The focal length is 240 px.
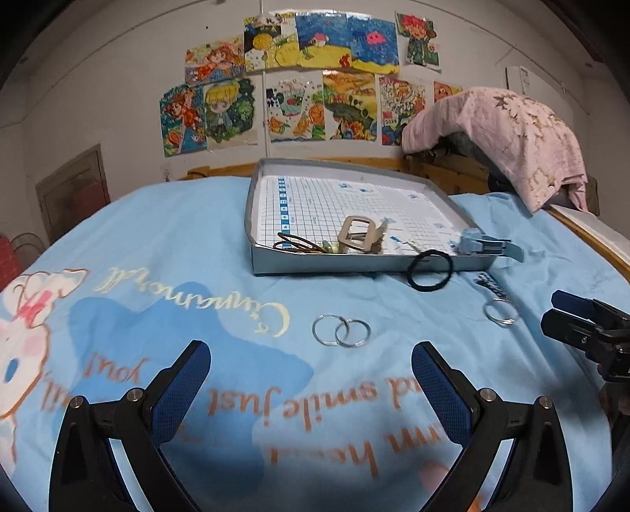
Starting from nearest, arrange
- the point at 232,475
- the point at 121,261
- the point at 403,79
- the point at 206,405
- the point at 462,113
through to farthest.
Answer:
the point at 232,475
the point at 206,405
the point at 121,261
the point at 462,113
the point at 403,79

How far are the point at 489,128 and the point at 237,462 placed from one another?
80.1 cm

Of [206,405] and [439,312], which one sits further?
[439,312]

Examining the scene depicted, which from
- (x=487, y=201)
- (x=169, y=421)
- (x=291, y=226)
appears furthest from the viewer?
(x=487, y=201)

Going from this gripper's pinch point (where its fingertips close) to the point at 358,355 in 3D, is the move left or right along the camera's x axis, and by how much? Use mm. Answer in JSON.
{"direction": "right", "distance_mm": 36}

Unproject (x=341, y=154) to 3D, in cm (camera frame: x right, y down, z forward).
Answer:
(14.3, -57.6, 106.0)

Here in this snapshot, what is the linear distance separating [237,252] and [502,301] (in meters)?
0.311

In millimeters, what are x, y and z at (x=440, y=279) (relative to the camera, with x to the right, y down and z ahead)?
(158, 6, 268)

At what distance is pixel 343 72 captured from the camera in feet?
2.733

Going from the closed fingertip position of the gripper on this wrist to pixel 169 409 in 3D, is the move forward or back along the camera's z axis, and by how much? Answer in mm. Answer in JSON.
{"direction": "back", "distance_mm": 66}

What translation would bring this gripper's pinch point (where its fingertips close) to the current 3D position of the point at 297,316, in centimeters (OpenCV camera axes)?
(-1.2, 0.2, 7.7)

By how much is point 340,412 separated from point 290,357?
5.8 centimetres

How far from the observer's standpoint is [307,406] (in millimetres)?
138

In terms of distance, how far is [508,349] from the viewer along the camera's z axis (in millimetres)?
164

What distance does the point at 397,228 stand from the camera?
334 millimetres

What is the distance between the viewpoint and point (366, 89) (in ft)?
2.899

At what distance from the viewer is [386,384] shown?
0.153 metres

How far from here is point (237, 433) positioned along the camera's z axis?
4.43 inches

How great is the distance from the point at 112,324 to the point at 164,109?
1.252 meters

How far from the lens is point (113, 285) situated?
6.48 inches

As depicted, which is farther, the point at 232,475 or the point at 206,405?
the point at 206,405

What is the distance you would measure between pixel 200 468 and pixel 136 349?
10.0 cm

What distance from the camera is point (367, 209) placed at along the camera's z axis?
0.357 meters

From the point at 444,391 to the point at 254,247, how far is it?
0.630 ft

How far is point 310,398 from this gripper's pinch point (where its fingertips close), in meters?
0.048

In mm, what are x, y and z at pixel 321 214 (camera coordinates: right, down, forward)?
(13, -83, 325)

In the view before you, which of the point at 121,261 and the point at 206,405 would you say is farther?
the point at 121,261
